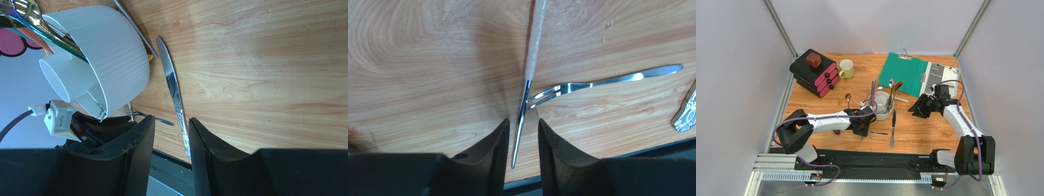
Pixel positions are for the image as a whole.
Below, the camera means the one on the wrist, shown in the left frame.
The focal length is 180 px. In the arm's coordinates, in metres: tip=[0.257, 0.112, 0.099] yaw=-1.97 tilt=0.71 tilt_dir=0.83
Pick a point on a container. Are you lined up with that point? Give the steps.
Container: pixel (110, 52)
Going straight down, the gripper lands at: (219, 75)
Gap right in the picture ~ -0.106 m
Gap up in the picture ~ 0.023 m
Picture right, in the arm's axes = (cos(yaw), sin(yaw)) = (cos(-1.97), sin(-1.97)) = (-0.389, -0.921)
Picture up, in the arm's axes = (-sin(yaw), cos(yaw)) = (0.921, -0.389)
Move = gap right * picture right + gap up * picture up = -0.106 * (-0.389, -0.921) + 0.023 * (0.921, -0.389) = (0.062, 0.089) m
New position = tip + move = (0.257, 0.112) + (0.062, 0.089) = (0.319, 0.201) m
Distance to move = sqrt(0.062**2 + 0.089**2) = 0.108 m
Lined up (within 0.02 m)? 0.108 >= 0.02, so no
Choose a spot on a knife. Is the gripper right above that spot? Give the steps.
Knife: pixel (172, 87)
Going straight down, the gripper lands at: (219, 75)
Gap right in the picture ~ -0.069 m
Gap up in the picture ~ -0.045 m
Picture right, in the arm's axes = (cos(yaw), sin(yaw)) = (cos(-1.97), sin(-1.97)) = (-0.389, -0.921)
Picture up, in the arm's axes = (-sin(yaw), cos(yaw)) = (0.921, -0.389)
Move = gap right * picture right + gap up * picture up = -0.069 * (-0.389, -0.921) + (-0.045) * (0.921, -0.389) = (-0.015, 0.081) m
New position = tip + move = (0.257, 0.112) + (-0.015, 0.081) = (0.242, 0.193) m
Distance to move = sqrt((-0.015)**2 + 0.081**2) = 0.082 m
Lined up (within 0.02 m)? 0.082 >= 0.02, so no
